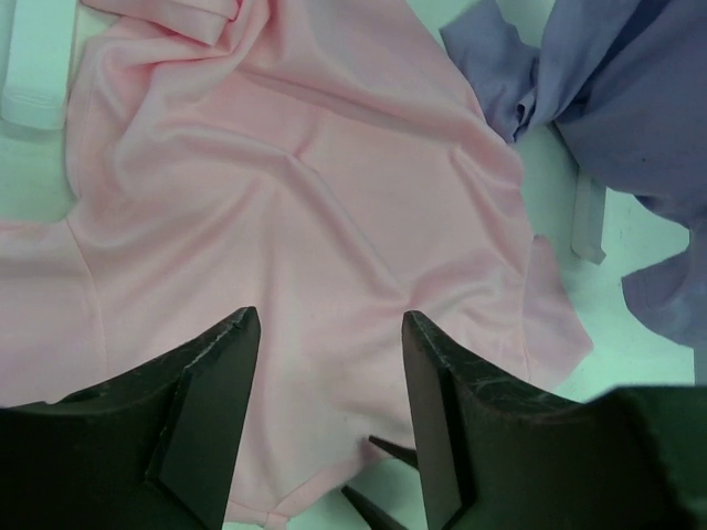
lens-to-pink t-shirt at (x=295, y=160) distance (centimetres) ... 34.9
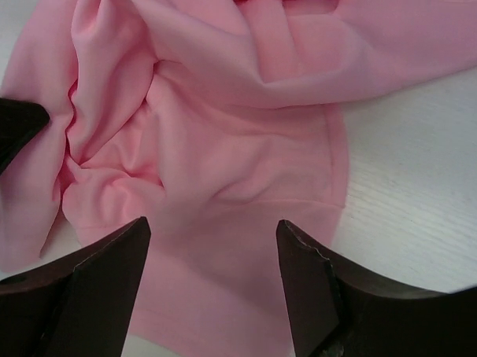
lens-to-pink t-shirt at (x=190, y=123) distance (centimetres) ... 19.7
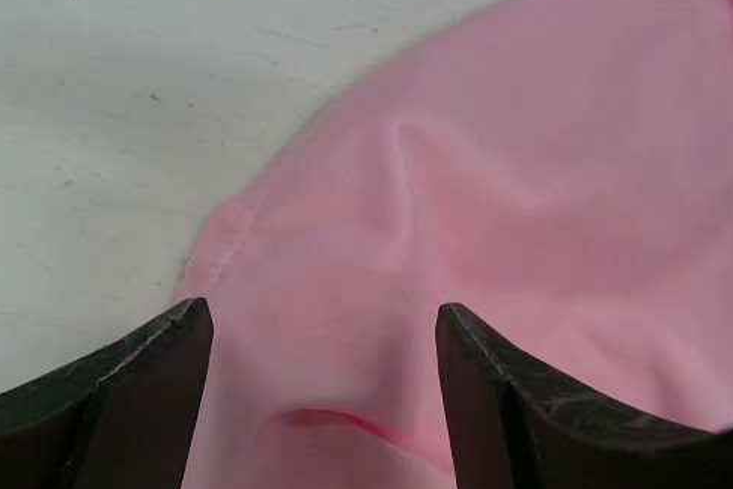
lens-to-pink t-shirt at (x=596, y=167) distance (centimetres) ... 22.6
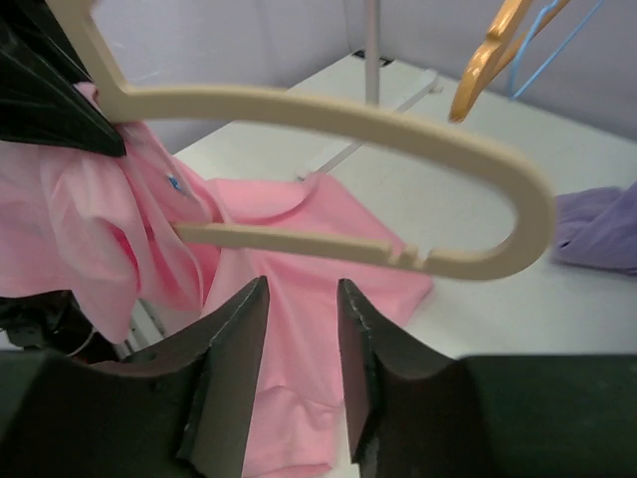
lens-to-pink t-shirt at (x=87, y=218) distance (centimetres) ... 23.9
